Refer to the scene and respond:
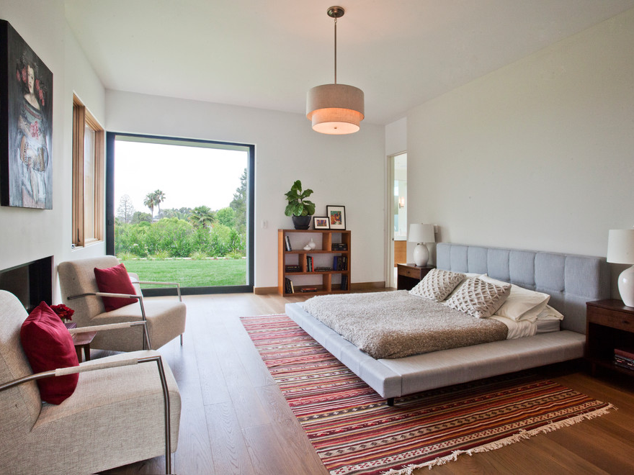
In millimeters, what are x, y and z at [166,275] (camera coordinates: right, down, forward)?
(-2169, 546, 5528)

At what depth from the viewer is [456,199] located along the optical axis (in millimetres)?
4615

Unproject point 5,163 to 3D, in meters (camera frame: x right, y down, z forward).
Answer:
(-1.61, -0.38, 2.02)

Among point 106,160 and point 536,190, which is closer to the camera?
point 536,190

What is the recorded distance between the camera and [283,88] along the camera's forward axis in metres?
4.80

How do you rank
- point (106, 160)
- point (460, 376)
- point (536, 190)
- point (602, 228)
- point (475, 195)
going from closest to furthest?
point (460, 376)
point (602, 228)
point (536, 190)
point (475, 195)
point (106, 160)

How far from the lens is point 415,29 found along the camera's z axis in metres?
3.25

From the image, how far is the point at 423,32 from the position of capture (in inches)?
130

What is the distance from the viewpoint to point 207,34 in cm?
344

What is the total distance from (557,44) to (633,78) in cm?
80

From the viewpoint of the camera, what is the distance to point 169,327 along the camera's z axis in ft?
10.2

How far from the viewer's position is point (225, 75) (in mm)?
4403

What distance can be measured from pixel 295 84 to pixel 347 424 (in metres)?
3.91

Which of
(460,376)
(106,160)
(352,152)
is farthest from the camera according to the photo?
(352,152)

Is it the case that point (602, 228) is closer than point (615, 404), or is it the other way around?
point (615, 404)

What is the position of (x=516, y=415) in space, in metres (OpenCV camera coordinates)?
(1.16, 1.04, 2.17)

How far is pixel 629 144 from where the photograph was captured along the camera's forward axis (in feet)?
9.34

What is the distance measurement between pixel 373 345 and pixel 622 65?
9.52ft

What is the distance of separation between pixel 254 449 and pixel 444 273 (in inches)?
104

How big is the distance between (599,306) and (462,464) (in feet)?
5.77

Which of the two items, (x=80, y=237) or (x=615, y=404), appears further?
(x=80, y=237)

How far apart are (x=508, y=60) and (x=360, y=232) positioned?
11.0 ft

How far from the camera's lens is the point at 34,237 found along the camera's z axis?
2.53 meters
